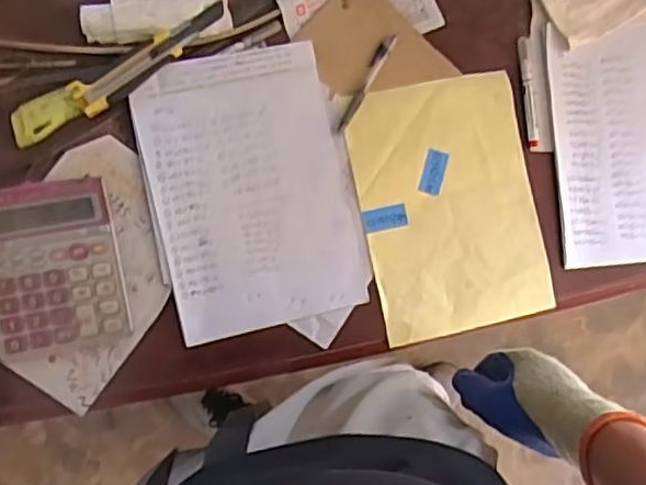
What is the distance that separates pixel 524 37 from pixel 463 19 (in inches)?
3.06

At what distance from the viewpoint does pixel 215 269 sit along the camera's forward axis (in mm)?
780

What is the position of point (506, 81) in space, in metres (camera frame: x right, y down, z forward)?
(0.217, -0.190, 0.832)

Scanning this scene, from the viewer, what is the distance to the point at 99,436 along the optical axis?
1285 millimetres

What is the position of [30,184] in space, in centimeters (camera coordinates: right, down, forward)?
(-29.3, -5.8, 71.4)

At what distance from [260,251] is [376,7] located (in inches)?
12.24

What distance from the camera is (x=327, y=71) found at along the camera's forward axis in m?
0.80

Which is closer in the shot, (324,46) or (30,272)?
(30,272)

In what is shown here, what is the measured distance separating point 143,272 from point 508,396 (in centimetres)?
40.7

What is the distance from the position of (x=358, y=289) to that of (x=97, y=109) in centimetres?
34.1

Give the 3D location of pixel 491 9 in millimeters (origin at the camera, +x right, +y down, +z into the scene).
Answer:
(203, -280, 845)

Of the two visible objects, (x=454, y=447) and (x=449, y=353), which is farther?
(x=449, y=353)

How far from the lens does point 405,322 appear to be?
2.646 feet

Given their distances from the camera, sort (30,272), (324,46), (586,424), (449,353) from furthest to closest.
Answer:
(449,353), (324,46), (30,272), (586,424)

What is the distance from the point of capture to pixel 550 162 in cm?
84.3

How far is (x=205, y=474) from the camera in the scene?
1.636ft

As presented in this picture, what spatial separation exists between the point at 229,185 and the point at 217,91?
4.09 inches

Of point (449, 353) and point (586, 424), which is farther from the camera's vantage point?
point (449, 353)

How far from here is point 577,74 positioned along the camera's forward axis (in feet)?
2.82

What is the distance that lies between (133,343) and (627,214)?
1.963ft

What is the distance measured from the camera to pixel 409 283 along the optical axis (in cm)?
81.2

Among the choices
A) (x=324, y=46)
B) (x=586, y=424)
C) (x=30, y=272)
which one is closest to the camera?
(x=586, y=424)

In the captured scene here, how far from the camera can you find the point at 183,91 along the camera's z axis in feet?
2.53
